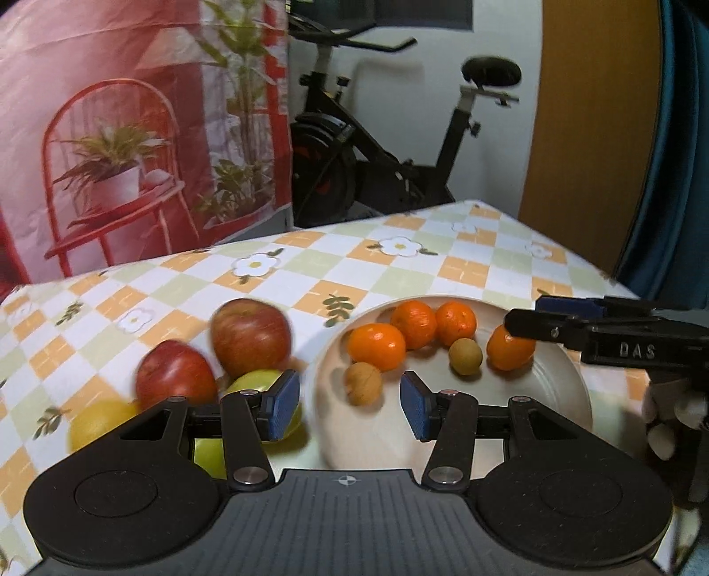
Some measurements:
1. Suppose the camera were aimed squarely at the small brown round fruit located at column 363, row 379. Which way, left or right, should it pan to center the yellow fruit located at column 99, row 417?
Left.
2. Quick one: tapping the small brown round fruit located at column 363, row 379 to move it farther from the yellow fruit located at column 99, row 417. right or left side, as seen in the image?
Left.
